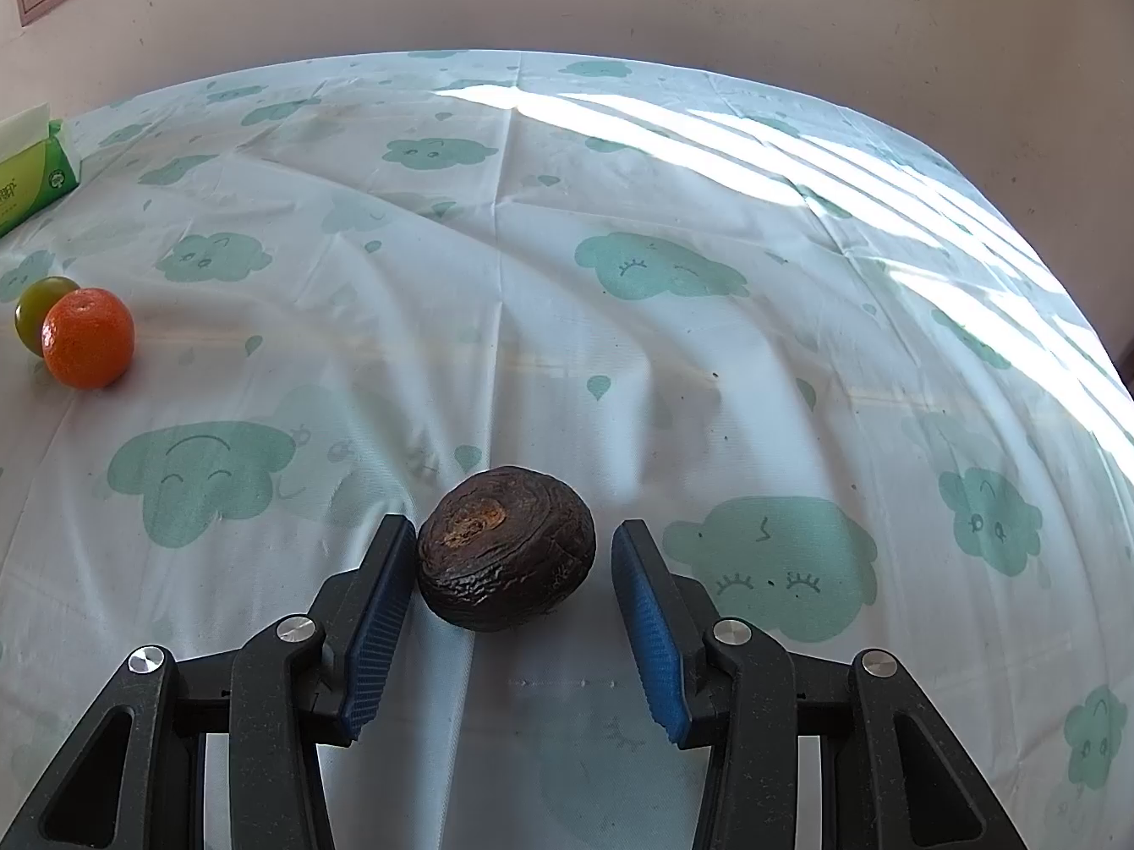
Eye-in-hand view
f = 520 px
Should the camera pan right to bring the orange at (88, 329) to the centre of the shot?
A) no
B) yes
A

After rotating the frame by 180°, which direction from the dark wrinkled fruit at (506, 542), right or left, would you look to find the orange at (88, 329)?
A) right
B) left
A

